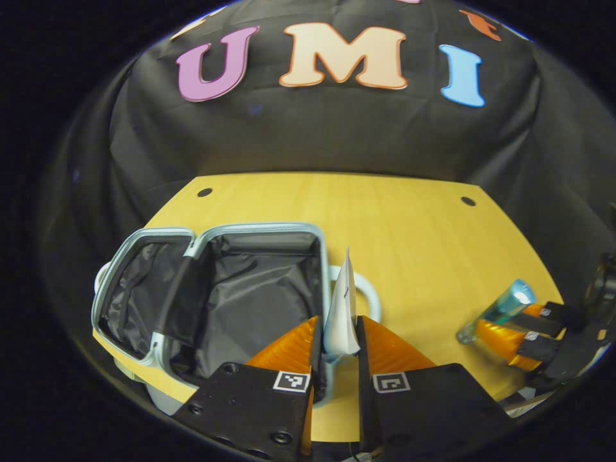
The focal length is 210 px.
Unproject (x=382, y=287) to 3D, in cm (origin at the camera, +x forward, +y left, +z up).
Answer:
(31.9, -12.3, -11.0)

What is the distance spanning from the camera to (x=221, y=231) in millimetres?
356

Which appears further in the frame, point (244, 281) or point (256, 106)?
point (256, 106)

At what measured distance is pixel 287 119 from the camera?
0.527 meters

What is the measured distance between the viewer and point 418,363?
2.55 inches

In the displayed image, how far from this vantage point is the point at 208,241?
0.350 meters

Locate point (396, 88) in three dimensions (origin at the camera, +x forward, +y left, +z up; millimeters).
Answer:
(403, -221, 461)

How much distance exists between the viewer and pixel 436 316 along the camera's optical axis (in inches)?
10.18

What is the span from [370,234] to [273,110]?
48.7 cm

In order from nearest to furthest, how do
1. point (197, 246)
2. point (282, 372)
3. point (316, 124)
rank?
point (282, 372) < point (197, 246) < point (316, 124)

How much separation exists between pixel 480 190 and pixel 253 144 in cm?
86.6

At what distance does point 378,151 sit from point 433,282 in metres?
0.481

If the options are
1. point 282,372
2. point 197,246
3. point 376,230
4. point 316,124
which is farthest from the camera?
point 316,124

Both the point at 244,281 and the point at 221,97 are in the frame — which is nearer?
the point at 244,281

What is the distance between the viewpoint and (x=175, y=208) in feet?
1.878

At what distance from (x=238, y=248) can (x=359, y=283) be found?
228mm

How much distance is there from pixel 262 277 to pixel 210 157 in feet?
1.868

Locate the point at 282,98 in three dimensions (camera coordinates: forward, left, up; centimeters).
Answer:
(47.2, 9.4, 42.7)

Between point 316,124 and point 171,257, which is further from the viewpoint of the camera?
point 316,124

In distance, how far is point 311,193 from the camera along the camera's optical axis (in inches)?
22.62

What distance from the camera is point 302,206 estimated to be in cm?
52.2

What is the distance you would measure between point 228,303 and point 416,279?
0.331 meters

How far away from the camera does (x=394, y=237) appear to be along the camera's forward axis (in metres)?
0.412
